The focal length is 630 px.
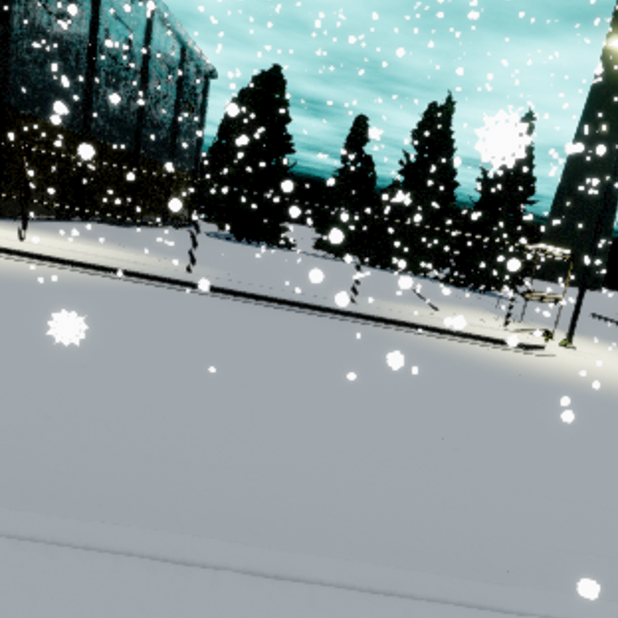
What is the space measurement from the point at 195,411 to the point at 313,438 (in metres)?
1.61

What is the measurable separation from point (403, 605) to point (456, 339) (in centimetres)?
1571

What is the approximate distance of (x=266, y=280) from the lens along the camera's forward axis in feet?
80.4

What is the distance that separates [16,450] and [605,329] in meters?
34.1

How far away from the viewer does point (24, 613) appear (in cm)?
344

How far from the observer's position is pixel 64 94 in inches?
1525

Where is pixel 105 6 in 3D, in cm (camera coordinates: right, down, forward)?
(-1178, -1747, 4164)

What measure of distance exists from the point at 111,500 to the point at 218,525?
3.22 feet

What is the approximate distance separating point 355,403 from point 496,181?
3843cm

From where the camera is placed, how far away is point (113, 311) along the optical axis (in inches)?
563

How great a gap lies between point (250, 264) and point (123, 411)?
24.9 metres

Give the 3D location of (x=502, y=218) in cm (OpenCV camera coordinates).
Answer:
(1379, -609, 4497)

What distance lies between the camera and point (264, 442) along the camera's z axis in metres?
7.52

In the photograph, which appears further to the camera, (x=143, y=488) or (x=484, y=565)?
(x=143, y=488)

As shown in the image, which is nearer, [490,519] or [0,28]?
[490,519]

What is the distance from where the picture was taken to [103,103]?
4459 centimetres

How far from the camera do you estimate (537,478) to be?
780 centimetres

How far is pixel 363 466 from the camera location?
7258 mm

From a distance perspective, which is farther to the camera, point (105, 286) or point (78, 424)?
point (105, 286)

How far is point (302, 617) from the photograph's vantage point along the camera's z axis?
3.72m

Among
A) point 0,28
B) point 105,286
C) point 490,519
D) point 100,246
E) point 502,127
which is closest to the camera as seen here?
point 502,127

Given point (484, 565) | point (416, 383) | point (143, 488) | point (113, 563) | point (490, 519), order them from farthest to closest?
1. point (416, 383)
2. point (490, 519)
3. point (143, 488)
4. point (484, 565)
5. point (113, 563)

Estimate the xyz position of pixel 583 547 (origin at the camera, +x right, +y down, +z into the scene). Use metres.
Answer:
(2.77, 2.41, 5.91)
